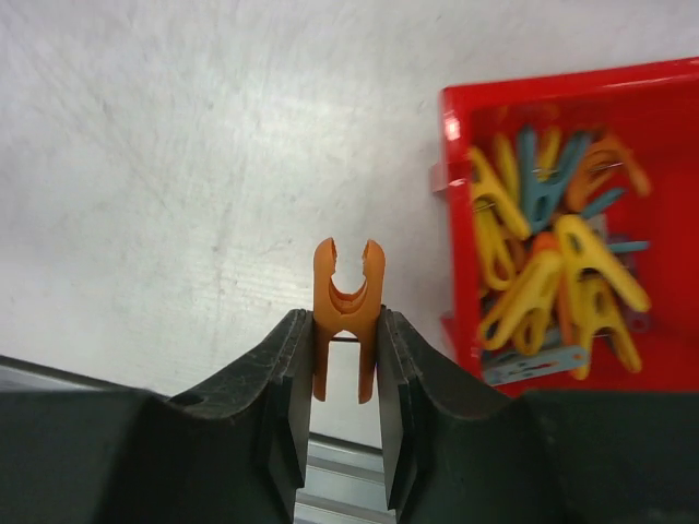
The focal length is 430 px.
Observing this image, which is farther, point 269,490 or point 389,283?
point 389,283

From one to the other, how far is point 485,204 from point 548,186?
1.28 inches

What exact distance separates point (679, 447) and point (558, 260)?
18.7 centimetres

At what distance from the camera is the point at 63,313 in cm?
29.2

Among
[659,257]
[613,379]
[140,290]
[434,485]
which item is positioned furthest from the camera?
[140,290]

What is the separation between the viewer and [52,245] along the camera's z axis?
11.28 inches

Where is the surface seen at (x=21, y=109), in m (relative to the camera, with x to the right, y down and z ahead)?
(-0.213, -0.098, 0.277)

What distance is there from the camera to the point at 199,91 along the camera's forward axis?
26.4 centimetres

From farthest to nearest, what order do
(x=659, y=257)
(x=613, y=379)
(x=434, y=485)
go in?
(x=613, y=379), (x=659, y=257), (x=434, y=485)

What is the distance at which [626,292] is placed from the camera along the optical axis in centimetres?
20.7

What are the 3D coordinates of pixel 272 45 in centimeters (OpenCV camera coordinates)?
(-4.5, -12.9, 25.7)

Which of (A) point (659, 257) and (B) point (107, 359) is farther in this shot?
(B) point (107, 359)

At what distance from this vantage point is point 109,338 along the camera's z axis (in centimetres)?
29.0

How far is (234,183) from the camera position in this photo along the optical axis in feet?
0.88

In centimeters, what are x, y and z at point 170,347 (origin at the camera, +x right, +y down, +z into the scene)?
(-11.8, 5.8, 28.7)

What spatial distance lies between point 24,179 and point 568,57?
0.35 m

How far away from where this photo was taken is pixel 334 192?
0.26 meters

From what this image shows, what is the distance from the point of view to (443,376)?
0.09 meters

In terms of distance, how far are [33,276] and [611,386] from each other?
1.208ft

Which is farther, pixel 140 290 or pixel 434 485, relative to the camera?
pixel 140 290

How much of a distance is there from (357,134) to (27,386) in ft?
0.95

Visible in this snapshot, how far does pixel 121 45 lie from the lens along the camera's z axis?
266mm
